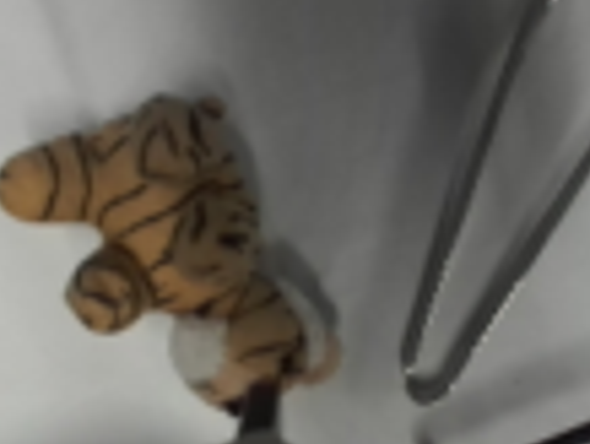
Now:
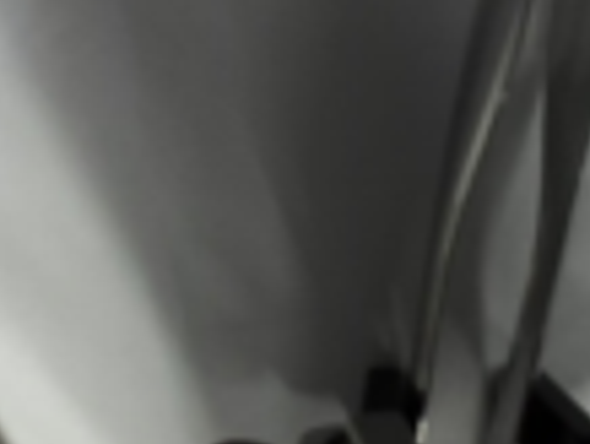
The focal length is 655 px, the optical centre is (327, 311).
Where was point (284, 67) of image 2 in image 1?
[455, 6]
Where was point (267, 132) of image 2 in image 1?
[440, 38]
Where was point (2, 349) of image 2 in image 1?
[272, 134]
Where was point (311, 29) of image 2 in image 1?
out of view
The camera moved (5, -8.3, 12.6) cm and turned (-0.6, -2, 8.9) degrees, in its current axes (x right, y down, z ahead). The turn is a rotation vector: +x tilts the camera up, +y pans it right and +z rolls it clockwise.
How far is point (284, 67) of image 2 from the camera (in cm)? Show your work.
In image 1: (455, 6)
Lens distortion: small
With the camera's turn undone = (455, 6) rotated by (0.6, 2, -8.9) degrees = (430, -22)
Shift in x = 430 - 284 = 146 px
Pixels from centre = 430 - 327 = 103 px
Depth = (focal length * move right - pixels from centre * move ahead) / shift = (655 * 5 - 103 * 12.6) / 146 = (3275 - 1297.8) / 146 = 1977.2 / 146 = 13.5 cm
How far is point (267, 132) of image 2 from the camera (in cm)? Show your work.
In image 1: (440, 38)
Lens distortion: small
With the camera's turn undone = (440, 38) rotated by (0.6, 2, -8.9) degrees = (419, 12)
Shift in x = 419 - 267 = 152 px
Pixels from centre = 419 - 327 = 92 px
Depth = (focal length * move right - pixels from centre * move ahead) / shift = (655 * 5 - 92 * 12.6) / 152 = (3275 - 1159.2) / 152 = 2115.8 / 152 = 13.9 cm
